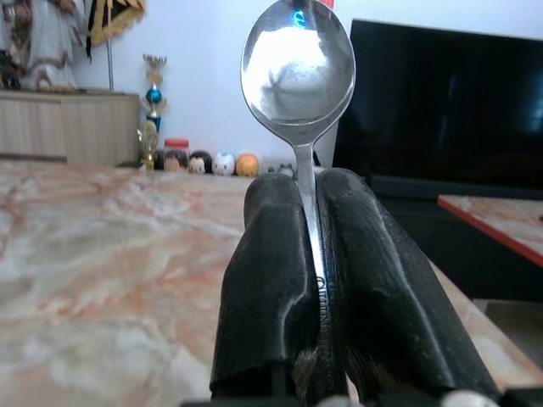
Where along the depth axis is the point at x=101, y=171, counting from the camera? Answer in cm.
Close to 82.2 cm.
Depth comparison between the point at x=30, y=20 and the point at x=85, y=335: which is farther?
The point at x=30, y=20 is deeper.
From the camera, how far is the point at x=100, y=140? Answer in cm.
Close to 115.2 cm.
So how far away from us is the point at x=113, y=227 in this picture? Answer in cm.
The depth is 51.5 cm.
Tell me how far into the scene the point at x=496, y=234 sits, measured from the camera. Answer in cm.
Approximately 66.3 cm.
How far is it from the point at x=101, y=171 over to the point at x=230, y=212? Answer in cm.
Best guess: 39.8 cm.
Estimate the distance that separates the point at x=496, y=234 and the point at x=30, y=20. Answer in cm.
approx 153.0 cm
